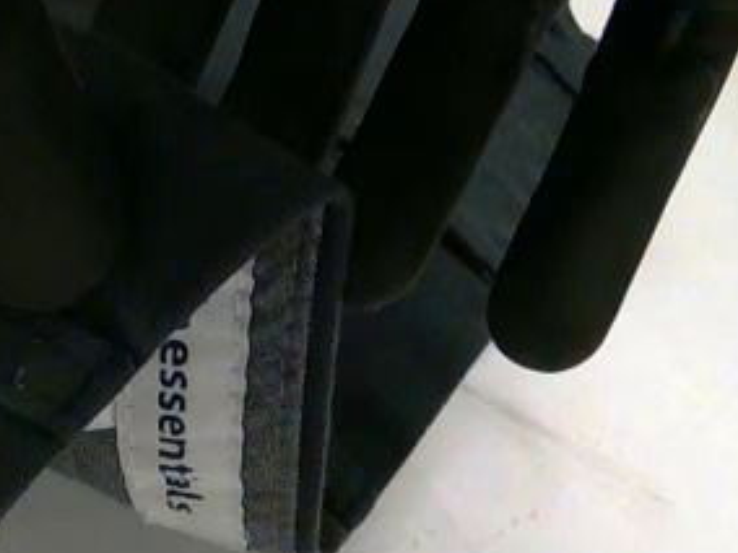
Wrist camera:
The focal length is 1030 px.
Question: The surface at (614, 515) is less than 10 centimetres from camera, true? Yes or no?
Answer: No

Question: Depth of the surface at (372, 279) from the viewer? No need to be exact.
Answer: Roughly 14 centimetres from the viewpoint.

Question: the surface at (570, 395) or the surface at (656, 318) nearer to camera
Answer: The surface at (570, 395) sits closer.

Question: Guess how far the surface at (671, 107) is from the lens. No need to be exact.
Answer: It's 12 centimetres away.

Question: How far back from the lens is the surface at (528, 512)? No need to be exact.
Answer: Roughly 24 centimetres.

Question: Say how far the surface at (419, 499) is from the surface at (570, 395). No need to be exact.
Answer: Around 7 centimetres, point to point.

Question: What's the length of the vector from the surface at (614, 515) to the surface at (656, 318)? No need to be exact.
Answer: My estimate is 9 centimetres.

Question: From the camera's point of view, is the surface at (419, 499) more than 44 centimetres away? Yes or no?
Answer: No

